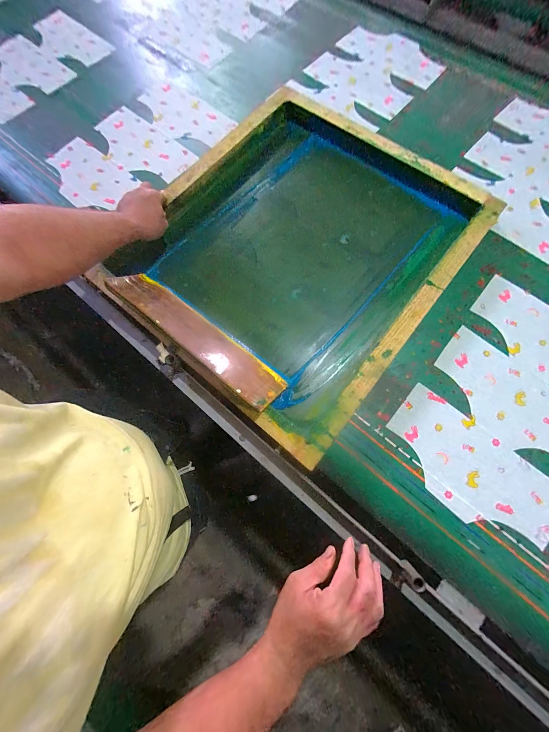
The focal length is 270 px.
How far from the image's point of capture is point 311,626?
307 millimetres

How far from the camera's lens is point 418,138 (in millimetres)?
770

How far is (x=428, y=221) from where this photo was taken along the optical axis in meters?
0.624

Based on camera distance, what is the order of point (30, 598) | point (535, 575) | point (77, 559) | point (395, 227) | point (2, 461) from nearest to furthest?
point (30, 598)
point (2, 461)
point (77, 559)
point (535, 575)
point (395, 227)

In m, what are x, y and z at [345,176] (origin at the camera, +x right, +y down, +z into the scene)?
(0.174, -0.466, 0.675)

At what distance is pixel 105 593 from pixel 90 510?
0.075 meters

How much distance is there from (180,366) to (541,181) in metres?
0.977

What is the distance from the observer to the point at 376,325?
1.874ft

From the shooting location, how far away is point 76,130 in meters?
0.794

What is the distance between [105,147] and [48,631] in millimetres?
1031

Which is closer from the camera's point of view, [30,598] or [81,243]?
[30,598]

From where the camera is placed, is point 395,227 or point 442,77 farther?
point 442,77

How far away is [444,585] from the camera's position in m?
0.455

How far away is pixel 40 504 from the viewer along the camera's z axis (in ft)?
0.811

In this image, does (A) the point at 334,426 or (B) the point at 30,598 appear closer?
(B) the point at 30,598

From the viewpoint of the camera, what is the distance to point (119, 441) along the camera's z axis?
0.363 m

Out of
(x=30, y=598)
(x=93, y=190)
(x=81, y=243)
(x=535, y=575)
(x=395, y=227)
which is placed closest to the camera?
(x=30, y=598)

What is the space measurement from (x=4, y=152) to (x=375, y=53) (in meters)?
1.110

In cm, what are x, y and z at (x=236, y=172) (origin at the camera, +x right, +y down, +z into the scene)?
(-9.5, -48.6, 68.9)

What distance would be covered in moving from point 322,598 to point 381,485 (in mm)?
235

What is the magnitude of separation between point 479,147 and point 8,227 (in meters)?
1.035

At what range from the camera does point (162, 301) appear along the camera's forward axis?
1.772ft

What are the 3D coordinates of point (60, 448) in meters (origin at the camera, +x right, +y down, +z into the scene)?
(-0.226, 0.087, 0.289)
